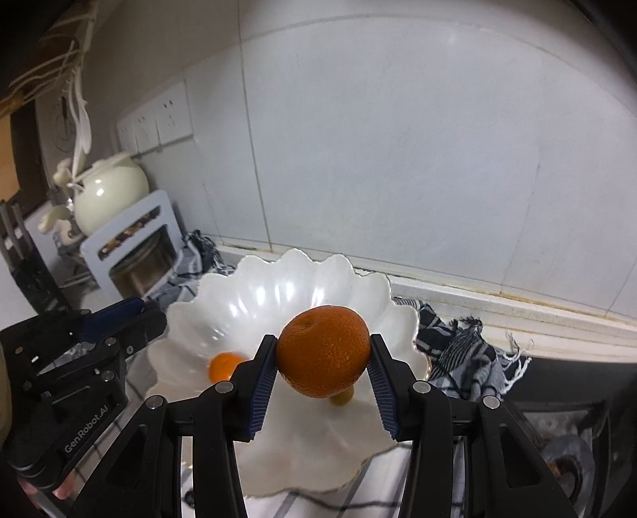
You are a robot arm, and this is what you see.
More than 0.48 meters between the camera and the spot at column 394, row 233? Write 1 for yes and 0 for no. 0
